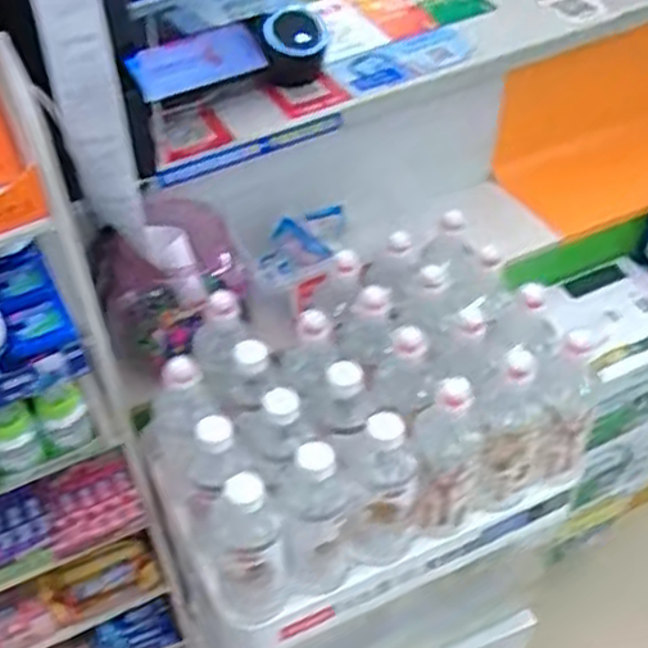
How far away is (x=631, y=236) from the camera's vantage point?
1215 mm

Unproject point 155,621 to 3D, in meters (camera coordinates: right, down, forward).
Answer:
(-0.205, 0.362, 1.091)

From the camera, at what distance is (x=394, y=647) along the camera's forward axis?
104.1 cm

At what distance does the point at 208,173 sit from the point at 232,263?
0.107 metres

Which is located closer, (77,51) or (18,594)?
(77,51)

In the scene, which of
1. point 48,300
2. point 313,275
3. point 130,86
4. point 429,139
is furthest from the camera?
point 429,139

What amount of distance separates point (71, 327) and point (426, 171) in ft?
1.905

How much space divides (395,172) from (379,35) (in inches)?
6.56

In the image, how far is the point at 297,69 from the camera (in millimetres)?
1017

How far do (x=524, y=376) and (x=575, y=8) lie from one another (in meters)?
0.559

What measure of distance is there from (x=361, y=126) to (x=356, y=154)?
4.1cm

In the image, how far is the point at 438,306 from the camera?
0.933m

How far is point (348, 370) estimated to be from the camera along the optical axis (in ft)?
2.687

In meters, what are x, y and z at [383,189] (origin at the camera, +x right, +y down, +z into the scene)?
(0.072, -0.169, 1.147)

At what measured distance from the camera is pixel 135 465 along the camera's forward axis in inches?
39.25

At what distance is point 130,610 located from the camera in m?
1.043

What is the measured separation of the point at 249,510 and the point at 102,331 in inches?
9.93

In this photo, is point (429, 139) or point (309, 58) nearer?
point (309, 58)

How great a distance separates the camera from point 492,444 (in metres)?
0.843

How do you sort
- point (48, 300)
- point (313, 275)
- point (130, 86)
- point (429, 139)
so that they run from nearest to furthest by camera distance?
point (48, 300)
point (130, 86)
point (313, 275)
point (429, 139)

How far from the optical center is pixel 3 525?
91.3 centimetres

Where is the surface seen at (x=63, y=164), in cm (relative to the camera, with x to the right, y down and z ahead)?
(-22.9, -14.0, 77.9)
